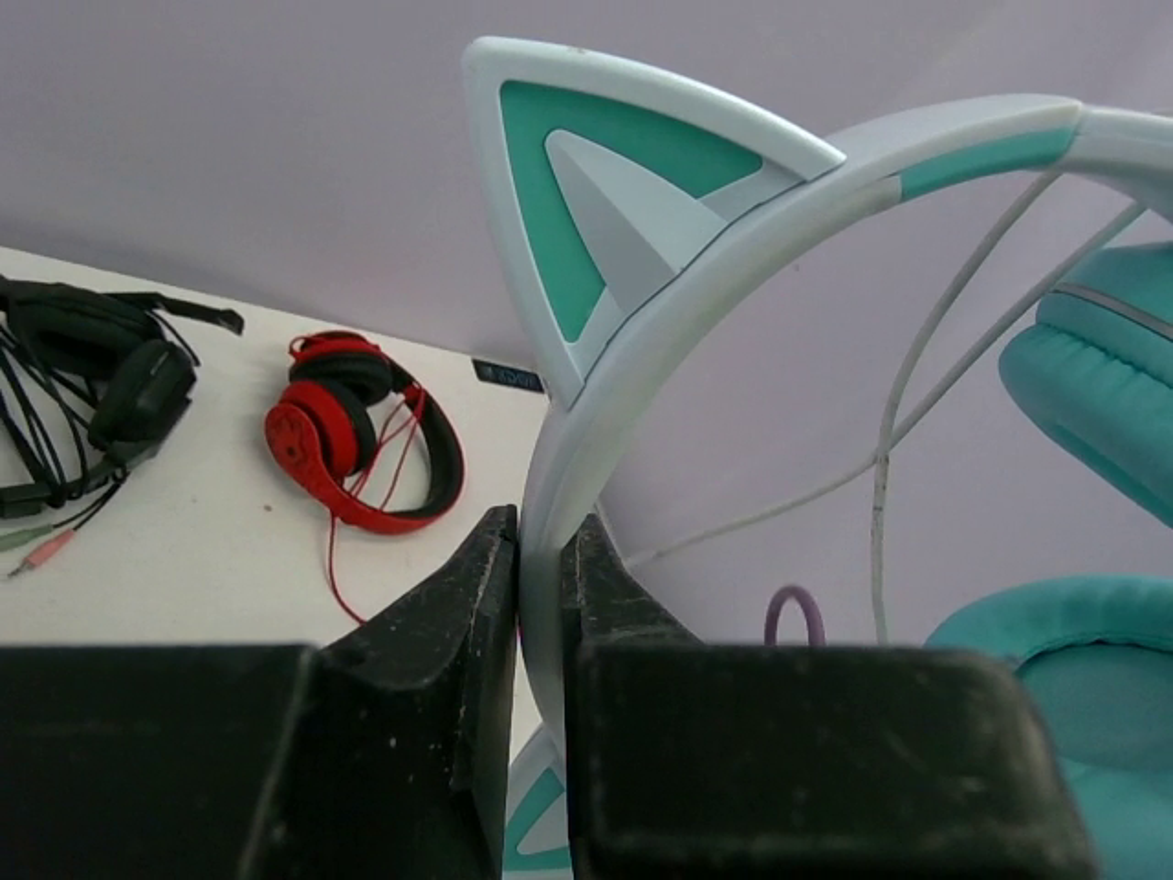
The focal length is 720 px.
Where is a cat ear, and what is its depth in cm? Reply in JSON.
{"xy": [620, 164], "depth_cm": 10.2}
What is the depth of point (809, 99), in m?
0.684
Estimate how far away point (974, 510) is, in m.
0.640
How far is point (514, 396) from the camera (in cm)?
87.8
